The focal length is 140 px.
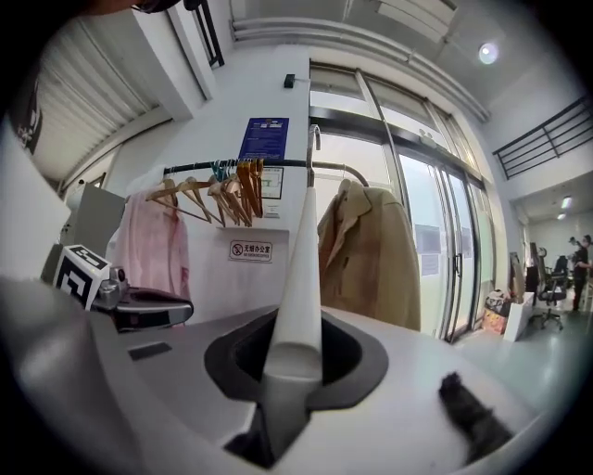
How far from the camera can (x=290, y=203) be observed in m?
0.775

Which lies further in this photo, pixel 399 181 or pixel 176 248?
pixel 399 181

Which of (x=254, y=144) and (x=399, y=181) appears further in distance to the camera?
(x=399, y=181)

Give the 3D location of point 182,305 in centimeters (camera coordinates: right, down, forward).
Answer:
(-16.0, 9.5, 15.1)

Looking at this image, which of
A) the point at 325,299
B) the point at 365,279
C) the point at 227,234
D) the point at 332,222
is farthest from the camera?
the point at 227,234

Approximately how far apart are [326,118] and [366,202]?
1456 mm

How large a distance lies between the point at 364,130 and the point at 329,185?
0.843 metres

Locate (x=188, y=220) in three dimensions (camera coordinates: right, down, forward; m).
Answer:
(-0.727, -0.111, 0.789)

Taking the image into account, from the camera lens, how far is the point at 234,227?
0.789 m

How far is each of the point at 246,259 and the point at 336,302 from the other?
22.39 inches

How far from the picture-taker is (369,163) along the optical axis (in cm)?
127.3

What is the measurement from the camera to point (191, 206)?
0.783 m

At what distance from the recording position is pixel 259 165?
0.477 metres

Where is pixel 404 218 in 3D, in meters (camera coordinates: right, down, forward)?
(0.202, -0.036, 0.229)

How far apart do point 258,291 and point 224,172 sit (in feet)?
2.058

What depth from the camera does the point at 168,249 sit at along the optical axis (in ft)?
1.648

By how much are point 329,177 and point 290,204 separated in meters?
0.640

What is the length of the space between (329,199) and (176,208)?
1.076 metres

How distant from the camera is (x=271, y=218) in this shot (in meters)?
0.755

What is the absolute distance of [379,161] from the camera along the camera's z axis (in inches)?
50.48

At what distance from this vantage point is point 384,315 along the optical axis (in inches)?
8.05

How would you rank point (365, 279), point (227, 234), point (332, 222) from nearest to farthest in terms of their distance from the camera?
point (365, 279)
point (332, 222)
point (227, 234)

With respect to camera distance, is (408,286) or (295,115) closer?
(408,286)
